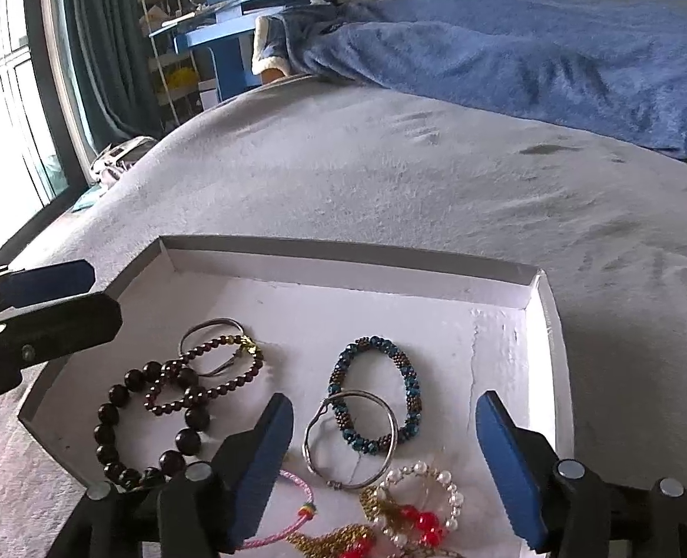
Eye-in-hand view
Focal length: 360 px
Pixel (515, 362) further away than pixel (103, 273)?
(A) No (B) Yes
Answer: A
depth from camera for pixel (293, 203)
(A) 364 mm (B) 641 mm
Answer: A
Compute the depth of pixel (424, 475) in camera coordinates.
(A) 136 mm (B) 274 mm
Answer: A
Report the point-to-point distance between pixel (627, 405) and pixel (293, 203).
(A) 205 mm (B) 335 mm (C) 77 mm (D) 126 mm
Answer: B
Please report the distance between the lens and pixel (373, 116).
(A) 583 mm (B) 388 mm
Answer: A
